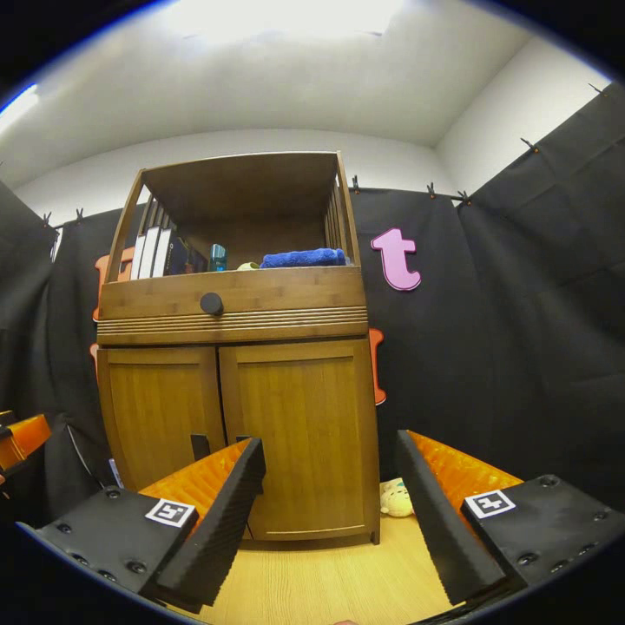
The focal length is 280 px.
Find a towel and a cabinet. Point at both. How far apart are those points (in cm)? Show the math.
Towel: at (303, 257), depth ≈ 55.7 cm
Cabinet: at (238, 347), depth ≈ 48.6 cm
Gap in the image plane ≈ 23.2 cm
Depth gap = 55.7 - 48.6 = 7.1 cm
Distance = √(gap in the image plane² + depth gap²) = √(23.2² + 7.1²) = 24.3 cm
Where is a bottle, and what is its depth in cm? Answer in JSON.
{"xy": [216, 257], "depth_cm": 78.9}
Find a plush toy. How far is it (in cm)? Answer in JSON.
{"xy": [395, 498], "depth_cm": 64.0}
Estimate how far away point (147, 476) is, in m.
0.433
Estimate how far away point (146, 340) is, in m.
0.461
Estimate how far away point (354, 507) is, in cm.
44.8
